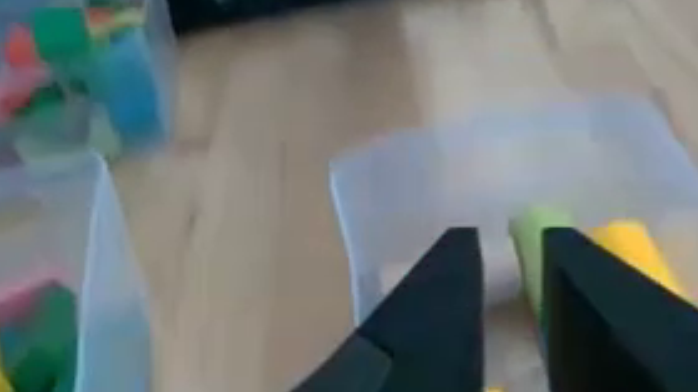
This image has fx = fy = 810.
[request] I need to know which of the spot at (81, 141) and the spot at (61, 183) is farther from the camera.
[reply] The spot at (81, 141).
[request] For this photo, is the spot at (310, 158) or the spot at (636, 108) closer to the camera?
[reply] The spot at (636, 108).
[request] Along the viewing direction, how far away is the spot at (165, 158)?
[reply] About 567 millimeters.
[request] Give me the range from the camera to the spot at (208, 156).
[reply] About 557 millimeters.
